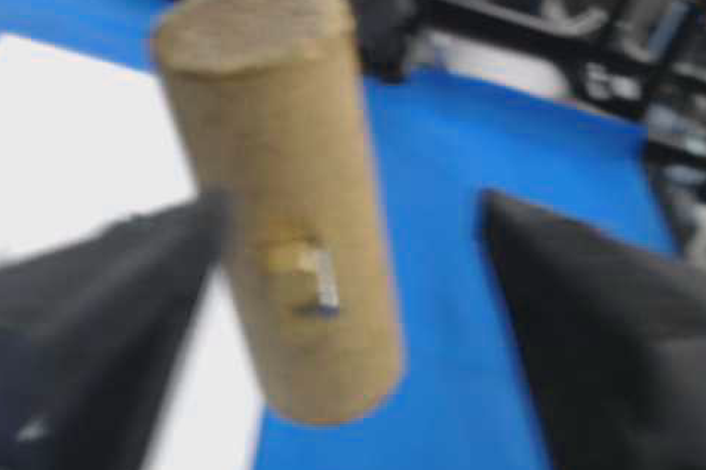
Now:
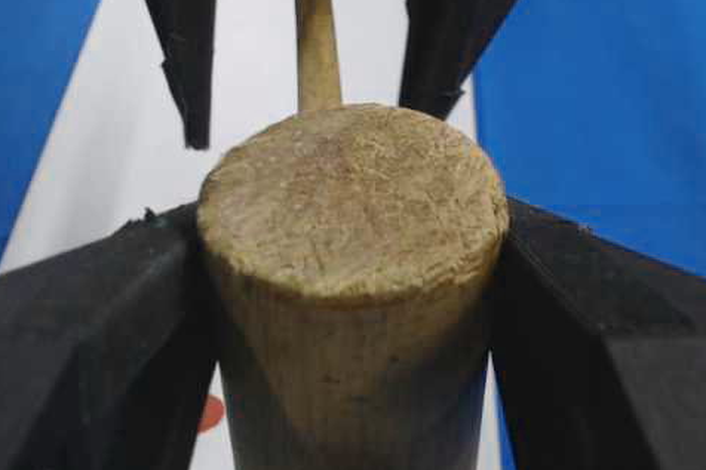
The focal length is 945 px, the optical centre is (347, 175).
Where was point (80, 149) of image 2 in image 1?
out of view
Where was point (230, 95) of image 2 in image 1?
[88, 156]
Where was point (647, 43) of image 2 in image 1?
[429, 223]
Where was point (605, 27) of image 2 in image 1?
[402, 202]
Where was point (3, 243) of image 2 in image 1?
out of view
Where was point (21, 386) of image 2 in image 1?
on the gripper
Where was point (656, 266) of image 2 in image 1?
on the gripper
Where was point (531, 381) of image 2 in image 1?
on the gripper
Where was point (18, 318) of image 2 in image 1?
on the gripper
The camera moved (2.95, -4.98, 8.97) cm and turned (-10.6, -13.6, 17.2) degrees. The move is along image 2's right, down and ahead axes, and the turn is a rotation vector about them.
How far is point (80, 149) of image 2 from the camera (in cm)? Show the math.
Same point in image 1: out of view, so can't triangulate
Estimated depth ≈ 48.7 cm
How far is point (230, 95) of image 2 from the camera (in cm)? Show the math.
Same point in image 1: (88, 156)
Lens distortion: small
With the camera's turn undone = (88, 156) rotated by (10.6, 13.6, -17.2) degrees = (294, 28)
Disparity in y = 28 - 95 = -67 px
Pixels from centre = 28 - 175 = -147 px
Depth = (focal length × move down - pixels from centre × move ahead) / disparity = (945 × (-4.98) - (-147) × 8.97) / (-67) = (-4706.1 - (-1318.59)) / (-67) = -3387.51 / (-67) = 50.6 cm
